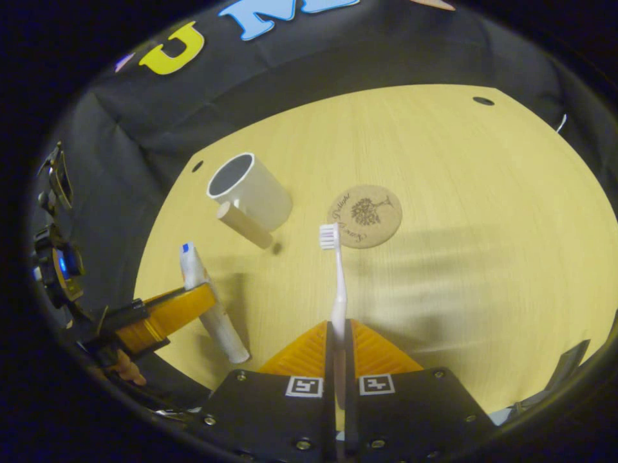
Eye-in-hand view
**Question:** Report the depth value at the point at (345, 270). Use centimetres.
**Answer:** Its depth is about 20.6 centimetres.

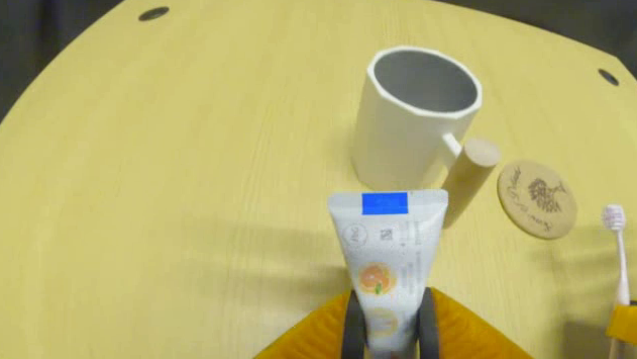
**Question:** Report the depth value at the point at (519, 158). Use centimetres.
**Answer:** Its depth is about 28.2 centimetres.

